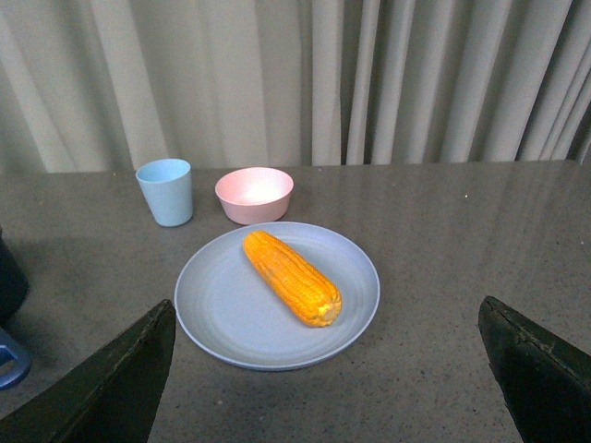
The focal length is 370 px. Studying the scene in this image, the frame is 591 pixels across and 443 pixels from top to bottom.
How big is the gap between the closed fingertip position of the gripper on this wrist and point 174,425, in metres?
0.27

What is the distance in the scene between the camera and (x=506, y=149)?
711 millimetres

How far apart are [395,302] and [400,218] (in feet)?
0.62

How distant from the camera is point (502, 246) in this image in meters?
0.51

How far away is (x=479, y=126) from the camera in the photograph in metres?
0.70

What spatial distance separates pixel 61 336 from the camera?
1.255ft

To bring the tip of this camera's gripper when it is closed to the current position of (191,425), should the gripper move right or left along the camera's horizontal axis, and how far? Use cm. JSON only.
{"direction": "left", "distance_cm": 9.4}

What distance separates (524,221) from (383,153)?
272 mm

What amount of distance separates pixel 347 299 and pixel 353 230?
6.02 inches

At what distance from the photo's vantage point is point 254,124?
66.6 cm

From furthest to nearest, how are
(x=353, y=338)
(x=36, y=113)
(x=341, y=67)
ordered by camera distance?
1. (x=36, y=113)
2. (x=341, y=67)
3. (x=353, y=338)

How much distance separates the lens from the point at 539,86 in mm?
635

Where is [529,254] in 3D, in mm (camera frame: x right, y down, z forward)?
(315, 39, 492)

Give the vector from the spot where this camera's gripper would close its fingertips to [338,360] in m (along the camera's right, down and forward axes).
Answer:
(0.033, 0.108, 0.254)

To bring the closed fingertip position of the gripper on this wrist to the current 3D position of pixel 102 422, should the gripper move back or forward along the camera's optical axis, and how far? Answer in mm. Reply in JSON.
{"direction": "back", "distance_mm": 33}

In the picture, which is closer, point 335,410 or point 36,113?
point 335,410

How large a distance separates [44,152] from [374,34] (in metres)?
0.64

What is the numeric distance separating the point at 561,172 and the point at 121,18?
0.83m

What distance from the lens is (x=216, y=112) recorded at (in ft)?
2.20

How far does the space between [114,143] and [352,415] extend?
26.28 inches

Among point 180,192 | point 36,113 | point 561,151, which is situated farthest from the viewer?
point 561,151

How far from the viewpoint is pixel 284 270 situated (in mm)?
398

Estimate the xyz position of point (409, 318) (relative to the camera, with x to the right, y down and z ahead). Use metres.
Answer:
(0.124, 0.101, 0.398)

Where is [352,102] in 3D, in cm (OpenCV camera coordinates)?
(10.2, -22.2, 66.2)

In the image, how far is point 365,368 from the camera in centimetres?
34.7

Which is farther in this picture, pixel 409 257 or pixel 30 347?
pixel 409 257

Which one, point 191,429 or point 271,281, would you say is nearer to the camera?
point 191,429
